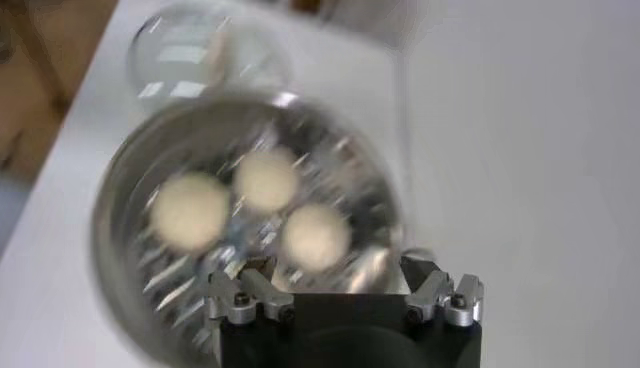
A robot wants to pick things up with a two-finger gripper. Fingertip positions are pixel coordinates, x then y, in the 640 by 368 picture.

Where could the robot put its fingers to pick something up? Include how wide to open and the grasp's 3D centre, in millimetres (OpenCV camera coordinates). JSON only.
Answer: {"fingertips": [[196, 52], [235, 61]], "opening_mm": 65, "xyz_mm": [-188, -225, 570]}

